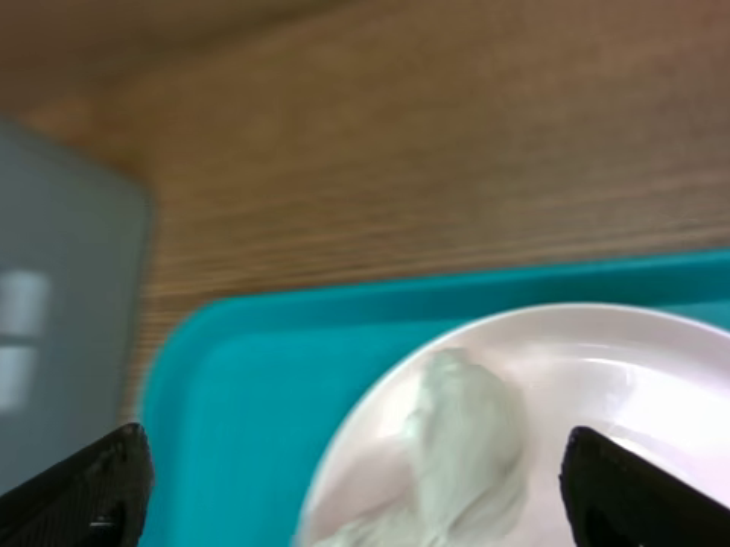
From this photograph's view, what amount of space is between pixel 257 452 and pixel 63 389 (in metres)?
0.10

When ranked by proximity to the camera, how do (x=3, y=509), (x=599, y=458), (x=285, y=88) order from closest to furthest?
(x=3, y=509) → (x=599, y=458) → (x=285, y=88)

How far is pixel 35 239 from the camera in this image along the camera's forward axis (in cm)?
22.0

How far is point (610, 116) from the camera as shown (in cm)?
20.8

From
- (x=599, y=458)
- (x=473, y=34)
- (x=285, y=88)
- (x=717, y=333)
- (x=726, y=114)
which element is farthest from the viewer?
(x=285, y=88)

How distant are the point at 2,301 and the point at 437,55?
0.23 metres

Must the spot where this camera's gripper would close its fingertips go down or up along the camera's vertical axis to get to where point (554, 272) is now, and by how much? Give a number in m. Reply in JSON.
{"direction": "up", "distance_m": 0.035}

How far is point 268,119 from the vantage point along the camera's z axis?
0.895ft

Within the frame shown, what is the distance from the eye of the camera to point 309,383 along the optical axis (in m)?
0.21

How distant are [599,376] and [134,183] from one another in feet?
0.85

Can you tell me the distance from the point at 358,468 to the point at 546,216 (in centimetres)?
12.5

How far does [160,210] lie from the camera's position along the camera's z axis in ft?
0.92

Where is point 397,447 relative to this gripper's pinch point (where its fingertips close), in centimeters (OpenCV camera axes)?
(1.4, 2.8, 8.3)

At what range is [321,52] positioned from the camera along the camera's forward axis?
0.899ft

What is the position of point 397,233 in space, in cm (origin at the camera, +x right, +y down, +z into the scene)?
(1.5, -1.8, 22.5)

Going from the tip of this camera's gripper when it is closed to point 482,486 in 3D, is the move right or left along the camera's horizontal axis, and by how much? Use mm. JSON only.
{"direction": "right", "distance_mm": 42}

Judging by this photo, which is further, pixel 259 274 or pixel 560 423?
pixel 259 274

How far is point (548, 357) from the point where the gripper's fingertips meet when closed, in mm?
100

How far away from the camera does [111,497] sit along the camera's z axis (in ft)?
0.26

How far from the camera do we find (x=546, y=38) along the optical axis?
22.9 centimetres

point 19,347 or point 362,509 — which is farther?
point 19,347

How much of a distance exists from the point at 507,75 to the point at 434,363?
0.14m

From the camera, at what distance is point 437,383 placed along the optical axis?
17.7cm

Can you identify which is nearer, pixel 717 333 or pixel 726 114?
pixel 717 333

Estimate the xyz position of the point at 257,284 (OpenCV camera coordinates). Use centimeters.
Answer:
(-5.3, 0.6, 24.3)

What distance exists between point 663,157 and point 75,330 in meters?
0.27

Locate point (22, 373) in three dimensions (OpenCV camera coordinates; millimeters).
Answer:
(-147, 43, 206)
